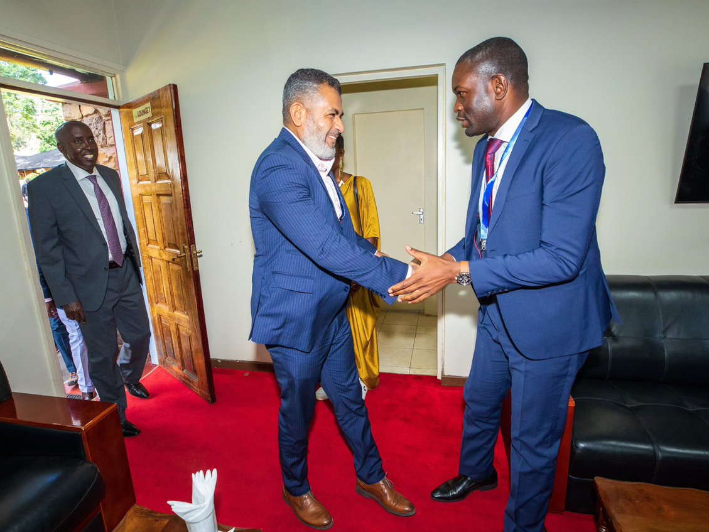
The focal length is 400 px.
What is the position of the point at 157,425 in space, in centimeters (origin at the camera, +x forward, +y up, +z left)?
(259, -104, 128)

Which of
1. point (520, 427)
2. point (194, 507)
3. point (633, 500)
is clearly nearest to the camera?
point (194, 507)

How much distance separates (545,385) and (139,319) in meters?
2.48

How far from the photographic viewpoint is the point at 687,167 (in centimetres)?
235

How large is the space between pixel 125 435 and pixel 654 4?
13.1 feet

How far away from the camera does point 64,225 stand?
2.34 metres

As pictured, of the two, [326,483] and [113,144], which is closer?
[326,483]

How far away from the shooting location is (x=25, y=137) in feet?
13.5

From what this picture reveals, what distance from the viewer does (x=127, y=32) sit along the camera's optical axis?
301 cm

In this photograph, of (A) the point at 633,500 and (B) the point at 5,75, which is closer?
(A) the point at 633,500

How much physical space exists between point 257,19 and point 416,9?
42.6 inches

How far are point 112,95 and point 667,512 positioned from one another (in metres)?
3.97

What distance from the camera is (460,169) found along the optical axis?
8.82 feet

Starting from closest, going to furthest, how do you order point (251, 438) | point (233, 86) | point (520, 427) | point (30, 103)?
1. point (520, 427)
2. point (251, 438)
3. point (233, 86)
4. point (30, 103)

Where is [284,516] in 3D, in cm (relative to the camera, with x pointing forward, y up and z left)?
(185, -116, 32)

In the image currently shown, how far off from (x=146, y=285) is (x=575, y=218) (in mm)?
3154

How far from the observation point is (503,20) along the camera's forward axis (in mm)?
2440

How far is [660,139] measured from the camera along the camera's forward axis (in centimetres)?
241

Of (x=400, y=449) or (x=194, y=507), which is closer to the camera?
(x=194, y=507)

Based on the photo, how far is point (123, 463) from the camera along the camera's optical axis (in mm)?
1726

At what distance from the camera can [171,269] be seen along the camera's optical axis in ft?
9.39

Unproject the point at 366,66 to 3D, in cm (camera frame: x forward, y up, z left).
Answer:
(268, 133, -8)

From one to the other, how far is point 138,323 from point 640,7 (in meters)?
3.60
